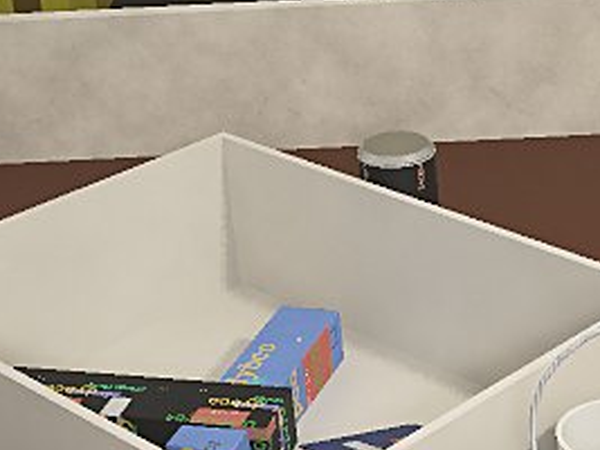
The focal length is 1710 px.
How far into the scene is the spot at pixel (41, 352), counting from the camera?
~46.4 inches
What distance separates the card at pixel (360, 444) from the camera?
~40.7 inches
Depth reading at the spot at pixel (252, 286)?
~50.2 inches
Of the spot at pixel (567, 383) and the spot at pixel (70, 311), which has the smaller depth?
the spot at pixel (567, 383)
